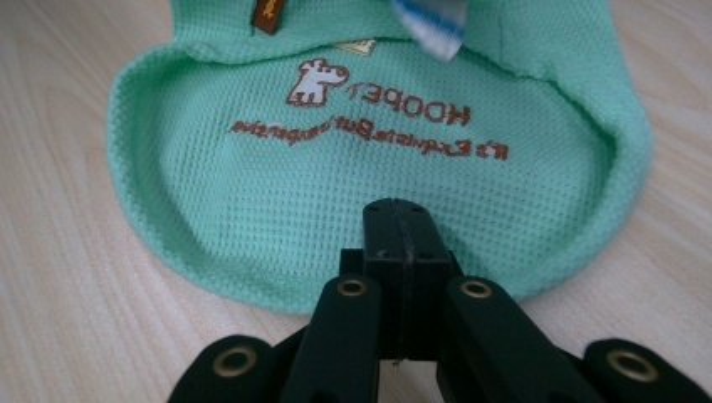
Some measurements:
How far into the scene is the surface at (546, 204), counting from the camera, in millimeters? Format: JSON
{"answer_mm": 111}
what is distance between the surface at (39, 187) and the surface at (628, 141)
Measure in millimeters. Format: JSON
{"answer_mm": 211}
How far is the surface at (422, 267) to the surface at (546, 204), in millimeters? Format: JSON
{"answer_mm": 63}
